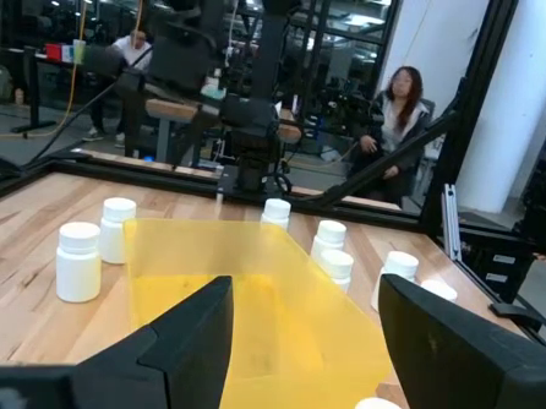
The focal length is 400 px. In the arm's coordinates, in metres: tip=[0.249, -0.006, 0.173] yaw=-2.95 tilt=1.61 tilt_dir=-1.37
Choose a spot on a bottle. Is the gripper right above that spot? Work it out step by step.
Bottle: at (77, 251)
Going straight down, the gripper lands: below the picture
Error right in the picture ≈ -0.174 m
Error up in the picture ≈ 0.239 m
Picture right, in the arm's axes = (cos(yaw), sin(yaw)) = (cos(-2.95), sin(-2.95)) = (-0.982, -0.190)
Picture up, in the arm's axes = (-sin(yaw), cos(yaw)) = (0.190, -0.982)
Move = error right × picture right + error up × picture up = -0.174 × (-0.982, -0.190) + 0.239 × (0.190, -0.982) = (0.216, -0.202) m
Target = tip + move = (0.249, -0.006) + (0.216, -0.202) = (0.465, -0.208) m
Length of the move = √(0.216² + (-0.202)²) = 0.296 m
Lined up (within 0.02 m)? 0.296 ≥ 0.02, so no
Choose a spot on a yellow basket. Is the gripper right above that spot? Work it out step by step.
Yellow basket: at (316, 374)
Going straight down, the gripper lands: below the picture
Error right in the picture ≈ 0.039 m
Error up in the picture ≈ 0.122 m
Picture right, in the arm's axes = (cos(yaw), sin(yaw)) = (cos(-2.95), sin(-2.95)) = (-0.982, -0.190)
Picture up, in the arm's axes = (-sin(yaw), cos(yaw)) = (0.190, -0.982)
Move = error right × picture right + error up × picture up = 0.039 × (-0.982, -0.190) + 0.122 × (0.190, -0.982) = (-0.015, -0.127) m
Target = tip + move = (0.249, -0.006) + (-0.015, -0.127) = (0.234, -0.133) m
Length of the move = √((-0.015)² + (-0.127)²) = 0.128 m
Lined up (within 0.02 m)? 0.128 ≥ 0.02, so no
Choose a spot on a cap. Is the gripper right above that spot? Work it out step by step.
Cap: at (118, 207)
Going straight down, the gripper lands: below the picture
Error right in the picture ≈ -0.173 m
Error up in the picture ≈ 0.333 m
Picture right, in the arm's axes = (cos(yaw), sin(yaw)) = (cos(-2.95), sin(-2.95)) = (-0.982, -0.190)
Picture up, in the arm's axes = (-sin(yaw), cos(yaw)) = (0.190, -0.982)
Move = error right × picture right + error up × picture up = -0.173 × (-0.982, -0.190) + 0.333 × (0.190, -0.982) = (0.233, -0.294) m
Target = tip + move = (0.249, -0.006) + (0.233, -0.294) = (0.482, -0.300) m
Length of the move = √(0.233² + (-0.294)²) = 0.375 m
Lined up (within 0.02 m)? 0.375 ≥ 0.02, so no
